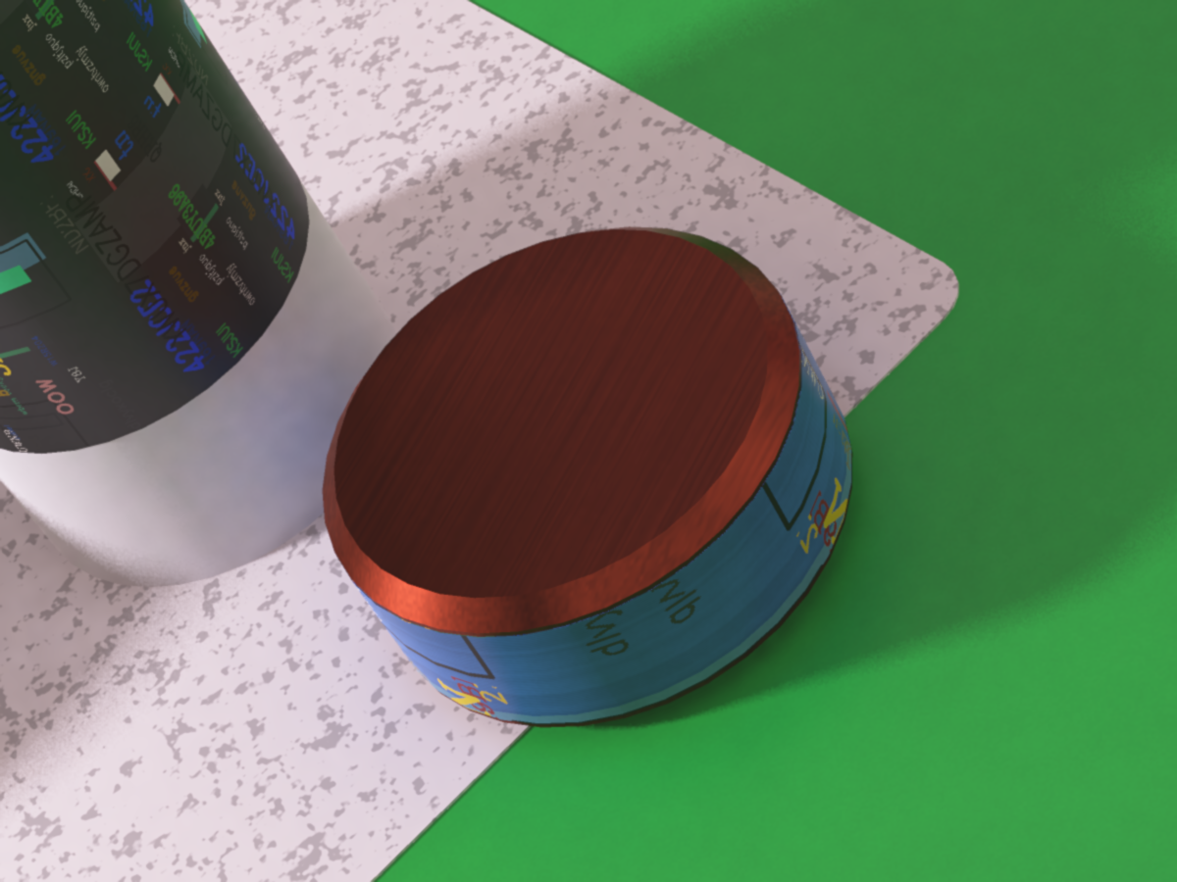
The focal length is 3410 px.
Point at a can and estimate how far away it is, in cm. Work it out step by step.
Location: (589, 476)
Endpoints: (379, 618), (802, 336)
Apparent size = √((802 - 379)² + (618 - 336)²) = 508 px
Real size ≈ 8.3 cm
Distance = focal length · real size / apparent size = 3410 · 8.3 / 508 = 55.7 cm
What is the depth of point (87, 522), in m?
0.607
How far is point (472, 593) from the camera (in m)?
0.539
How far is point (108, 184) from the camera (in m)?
0.555
